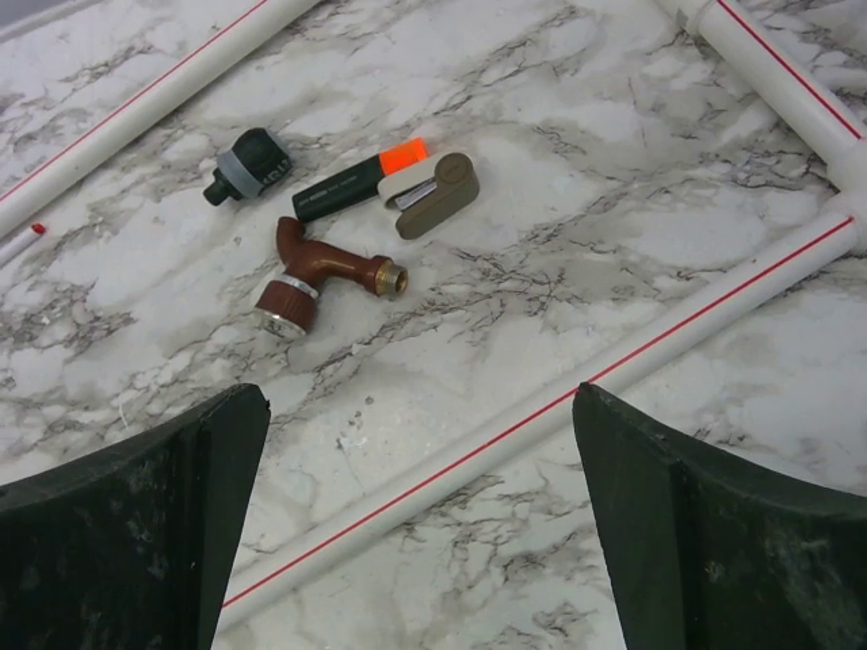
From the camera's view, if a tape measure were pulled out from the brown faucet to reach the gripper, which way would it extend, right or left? right
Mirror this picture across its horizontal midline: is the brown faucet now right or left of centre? left
